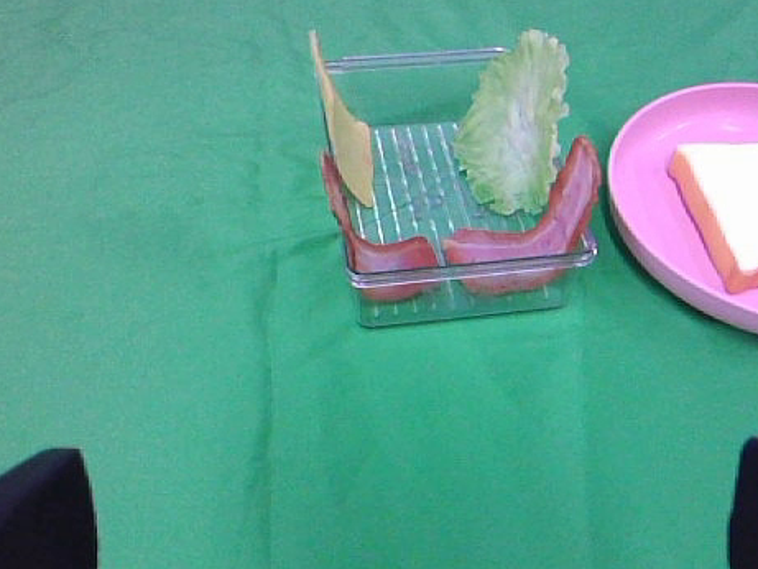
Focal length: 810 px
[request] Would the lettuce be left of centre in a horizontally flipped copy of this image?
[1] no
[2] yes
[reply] 2
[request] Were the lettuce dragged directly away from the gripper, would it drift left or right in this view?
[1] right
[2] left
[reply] 1
